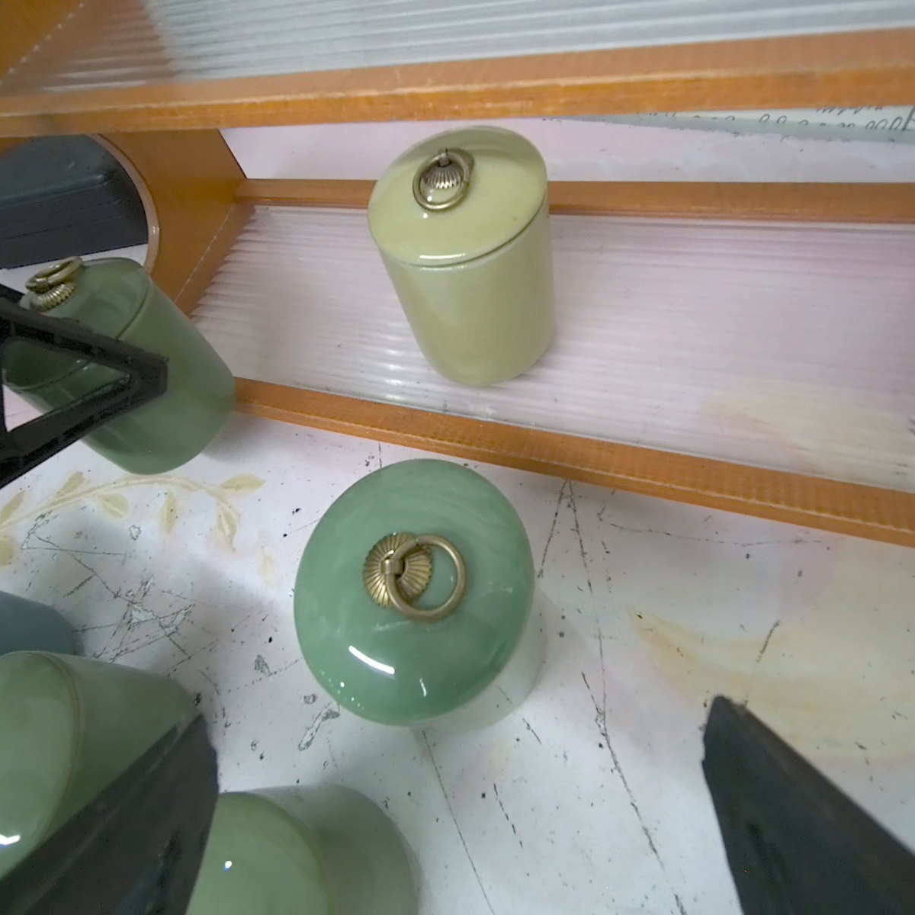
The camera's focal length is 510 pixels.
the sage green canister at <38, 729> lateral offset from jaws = 5.6in to the left.
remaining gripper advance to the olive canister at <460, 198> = 6.2in.
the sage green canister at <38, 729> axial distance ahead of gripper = 2.0in.
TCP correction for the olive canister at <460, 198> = 0.0in to the right / 3.1in up.
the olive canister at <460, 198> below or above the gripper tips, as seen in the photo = Above.
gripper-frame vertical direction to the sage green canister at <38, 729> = Down.
